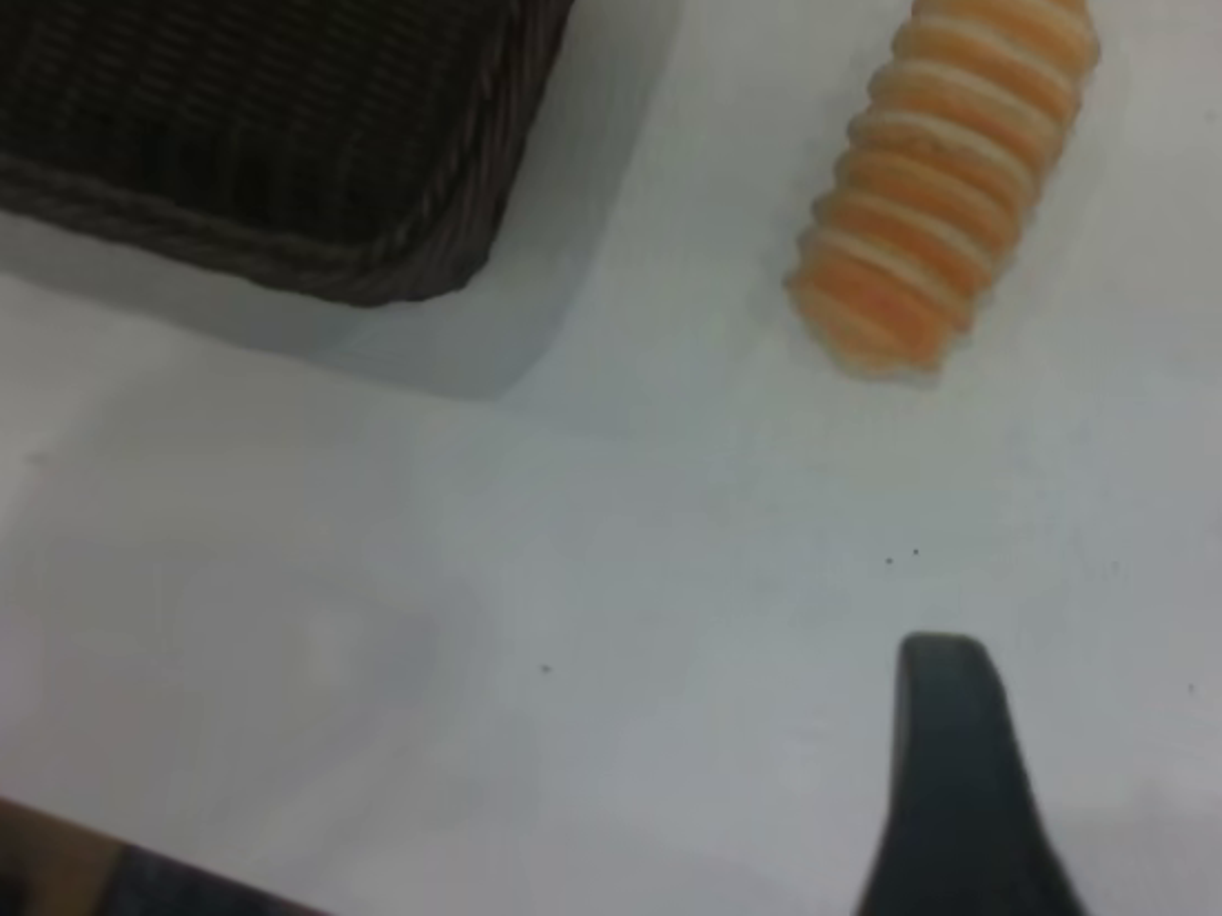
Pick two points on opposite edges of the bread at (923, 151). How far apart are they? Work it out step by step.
Real size ≈ 6.3 cm
Endpoints: (854, 118), (1034, 205)
Size in pixels = sqrt((1034 - 854)^2 + (205 - 118)^2) = 200 px
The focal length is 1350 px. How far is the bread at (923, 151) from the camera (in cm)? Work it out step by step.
Depth = focal length * real size / size in pixels = 1350 * 6.3 / 200 = 42.5 cm
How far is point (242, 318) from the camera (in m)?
0.472
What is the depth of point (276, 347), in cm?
46.7
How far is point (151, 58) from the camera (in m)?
0.492
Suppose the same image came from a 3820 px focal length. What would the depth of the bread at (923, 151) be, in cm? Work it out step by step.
Depth = focal length * real size / size in pixels = 3820 * 6.3 / 200 = 120.3 cm
